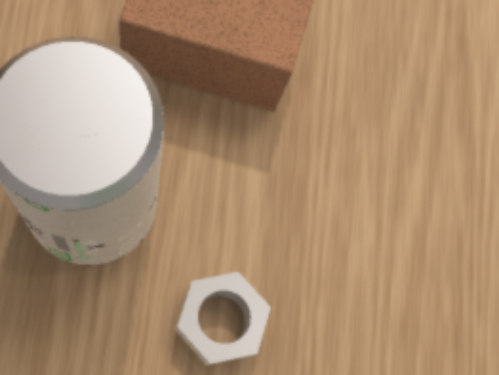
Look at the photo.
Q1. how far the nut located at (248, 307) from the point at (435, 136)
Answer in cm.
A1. They're about 14.1 cm apart.

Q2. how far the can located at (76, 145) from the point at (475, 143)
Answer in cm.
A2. They're about 23.7 cm apart.

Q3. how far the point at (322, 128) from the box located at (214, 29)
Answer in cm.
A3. They're about 8.6 cm apart.

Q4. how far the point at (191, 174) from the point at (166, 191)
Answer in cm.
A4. They're about 1.6 cm apart.

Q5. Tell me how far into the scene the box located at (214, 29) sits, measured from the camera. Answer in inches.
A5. It's roughly 14.2 in from the lens.

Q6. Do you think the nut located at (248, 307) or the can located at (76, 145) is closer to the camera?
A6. The can.

